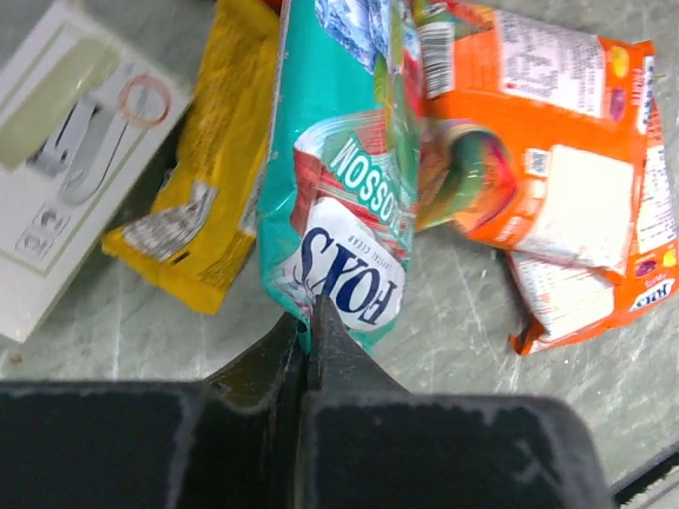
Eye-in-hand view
**Question:** Q: distance between the teal-white packet at (x=336, y=144) and the point at (x=357, y=48) in mm?
**Answer:** 28

**Question:** Check which of the teal-white packet at (x=336, y=144) and the point at (x=66, y=114) is farther from the camera.
**Answer:** point at (x=66, y=114)

**Question:** Depth of the point at (x=78, y=151) from the viewer in mm?
**Answer:** 160

